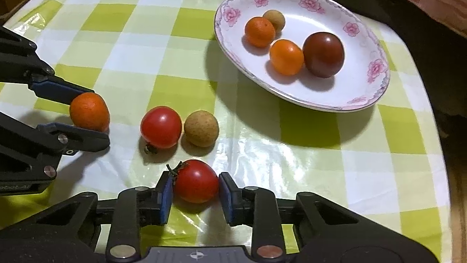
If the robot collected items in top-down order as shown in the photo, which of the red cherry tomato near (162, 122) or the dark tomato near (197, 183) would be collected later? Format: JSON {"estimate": "the dark tomato"}
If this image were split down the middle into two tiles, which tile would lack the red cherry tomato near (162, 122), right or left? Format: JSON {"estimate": "right"}
